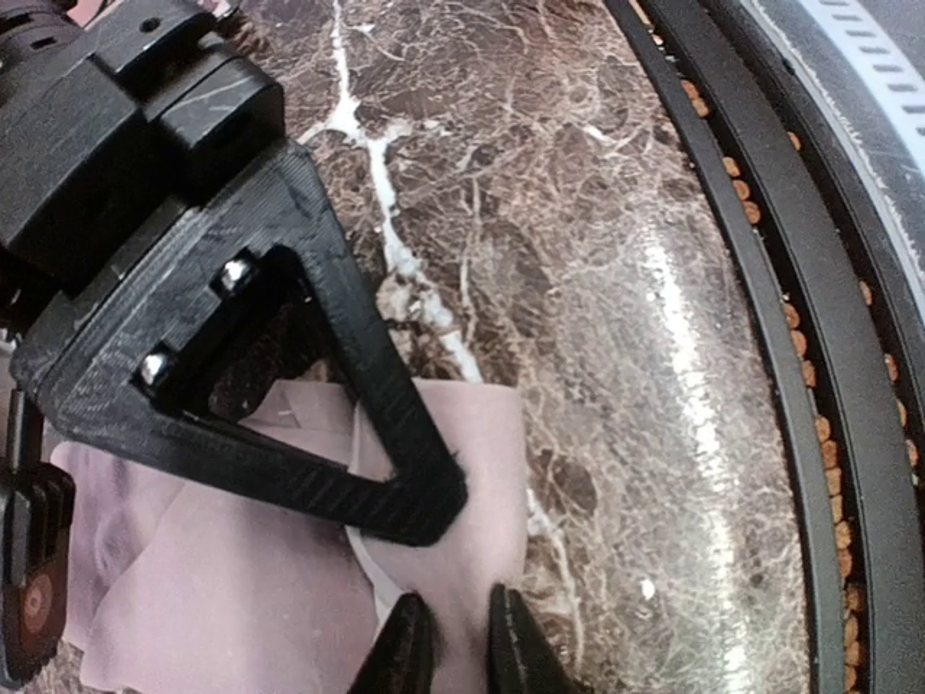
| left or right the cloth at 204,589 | left |
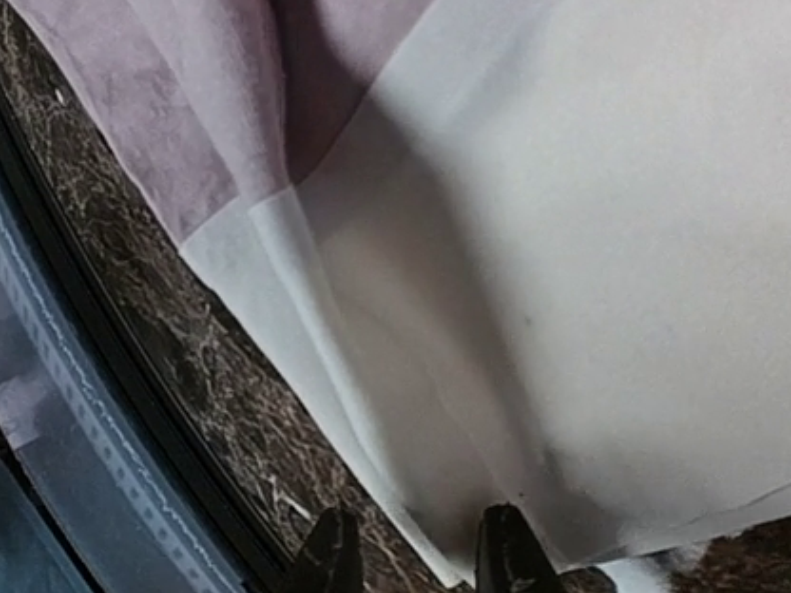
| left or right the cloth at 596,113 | right |
